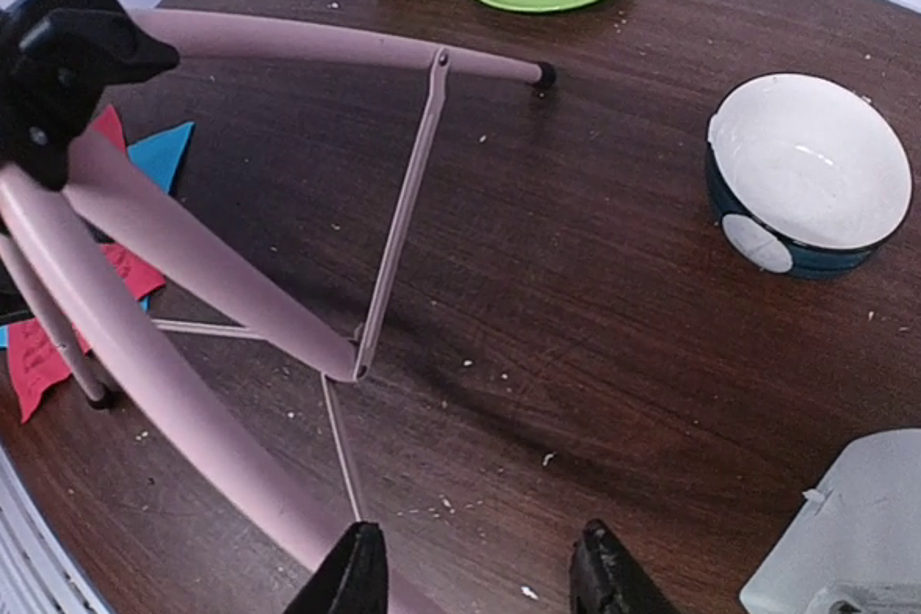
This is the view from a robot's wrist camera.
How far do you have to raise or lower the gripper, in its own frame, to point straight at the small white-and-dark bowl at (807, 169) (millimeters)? up by 31 millimeters
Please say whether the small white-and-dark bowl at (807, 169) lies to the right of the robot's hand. yes
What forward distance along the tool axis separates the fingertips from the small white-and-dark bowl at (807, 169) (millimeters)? 199 millimeters
